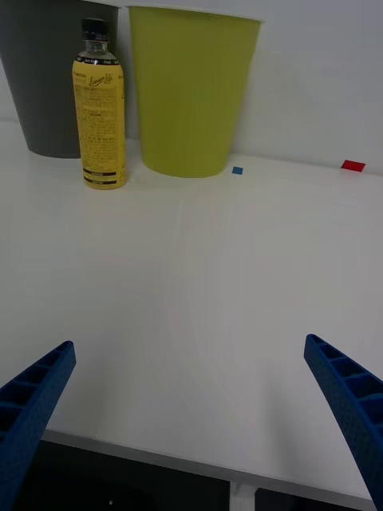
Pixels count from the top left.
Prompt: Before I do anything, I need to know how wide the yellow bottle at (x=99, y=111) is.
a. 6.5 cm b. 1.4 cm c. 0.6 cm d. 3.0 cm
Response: a

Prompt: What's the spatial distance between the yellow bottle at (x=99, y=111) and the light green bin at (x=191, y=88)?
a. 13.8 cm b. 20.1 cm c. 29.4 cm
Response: a

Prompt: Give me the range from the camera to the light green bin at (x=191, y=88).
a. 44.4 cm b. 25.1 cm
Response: a

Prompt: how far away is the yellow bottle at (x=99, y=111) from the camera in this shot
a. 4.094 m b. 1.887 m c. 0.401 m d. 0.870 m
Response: c

